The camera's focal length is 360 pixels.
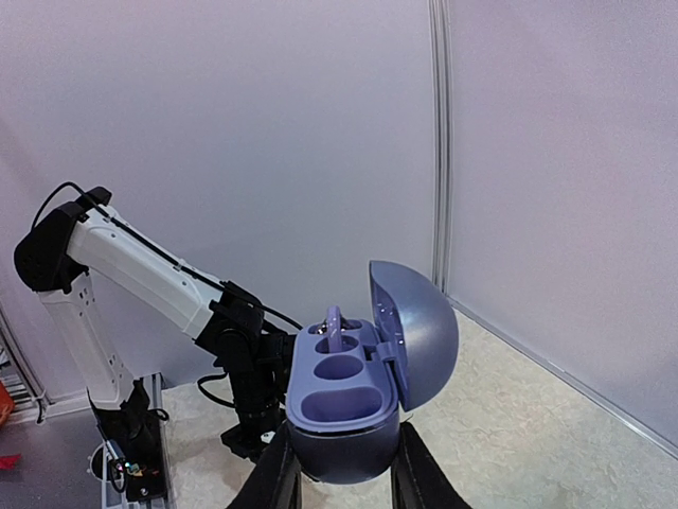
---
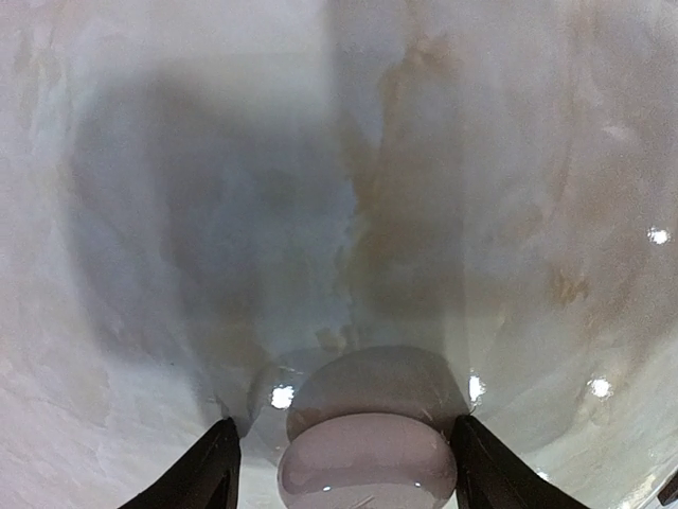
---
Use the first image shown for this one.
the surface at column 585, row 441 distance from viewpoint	0.443 m
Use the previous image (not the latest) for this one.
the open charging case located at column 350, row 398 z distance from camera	0.080 m
